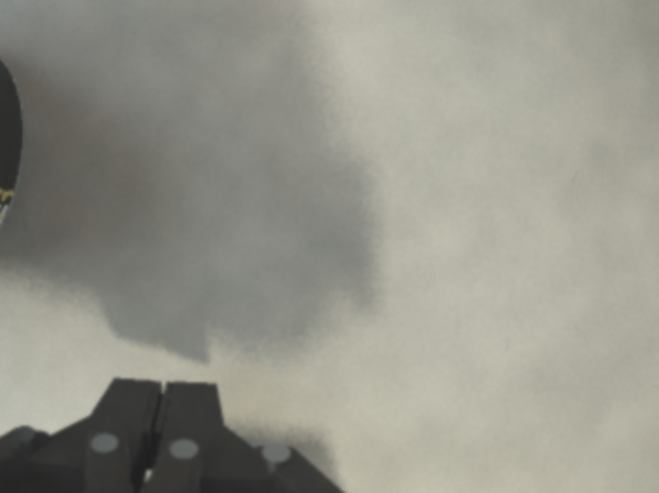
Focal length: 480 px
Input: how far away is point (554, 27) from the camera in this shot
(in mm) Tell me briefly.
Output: Point (554, 27) sits about 105 mm away.
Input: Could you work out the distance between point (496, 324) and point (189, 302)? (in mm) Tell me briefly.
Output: It's about 71 mm.
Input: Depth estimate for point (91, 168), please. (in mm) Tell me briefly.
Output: The depth is 107 mm.
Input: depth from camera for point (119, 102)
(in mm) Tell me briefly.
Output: It's 107 mm away.
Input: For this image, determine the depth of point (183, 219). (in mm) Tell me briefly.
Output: It's roughly 107 mm from the lens.
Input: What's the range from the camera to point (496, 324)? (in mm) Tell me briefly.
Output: I'd estimate 106 mm.
